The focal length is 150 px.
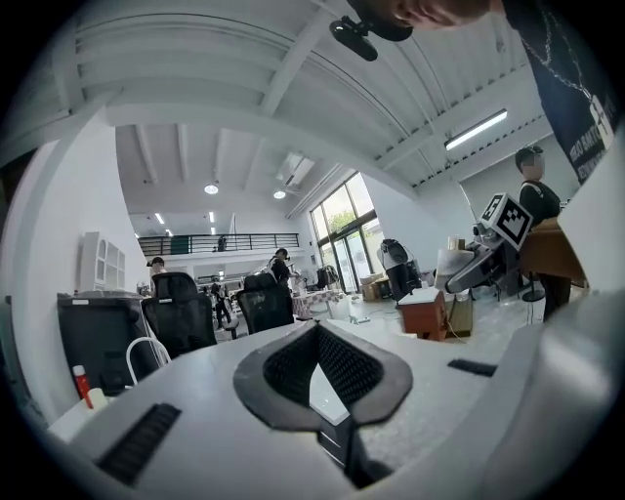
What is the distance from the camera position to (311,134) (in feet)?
4.318

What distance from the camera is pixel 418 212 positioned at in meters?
3.431

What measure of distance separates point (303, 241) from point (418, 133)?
653.3cm

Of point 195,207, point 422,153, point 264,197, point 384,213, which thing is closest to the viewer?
point 422,153

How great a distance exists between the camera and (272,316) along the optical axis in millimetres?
1446

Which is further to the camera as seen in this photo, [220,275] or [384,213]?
[220,275]

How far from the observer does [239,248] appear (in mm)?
6532

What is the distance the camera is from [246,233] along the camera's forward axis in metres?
6.782

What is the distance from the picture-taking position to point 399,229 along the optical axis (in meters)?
3.897

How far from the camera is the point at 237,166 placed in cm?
547.2

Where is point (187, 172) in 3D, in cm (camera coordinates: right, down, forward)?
(-560.0, -344.2, 497.9)

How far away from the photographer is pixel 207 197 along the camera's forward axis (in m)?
6.085

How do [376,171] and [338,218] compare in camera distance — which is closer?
[376,171]

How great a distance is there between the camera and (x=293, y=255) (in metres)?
7.261

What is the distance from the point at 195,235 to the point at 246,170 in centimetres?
369.8

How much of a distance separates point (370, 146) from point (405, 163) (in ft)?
3.518

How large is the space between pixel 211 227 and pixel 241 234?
5.437ft

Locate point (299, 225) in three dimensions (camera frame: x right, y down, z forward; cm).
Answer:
(-74.5, -129.2, 783.0)

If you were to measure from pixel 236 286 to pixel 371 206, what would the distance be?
6611 millimetres

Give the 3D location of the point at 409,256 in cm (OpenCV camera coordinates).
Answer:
(270.9, 20.5, 371.5)

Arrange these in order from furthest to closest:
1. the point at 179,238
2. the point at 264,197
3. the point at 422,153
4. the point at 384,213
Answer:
the point at 264,197 → the point at 179,238 → the point at 384,213 → the point at 422,153

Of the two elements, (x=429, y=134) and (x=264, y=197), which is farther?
(x=264, y=197)

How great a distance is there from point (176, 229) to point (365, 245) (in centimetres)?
843.5
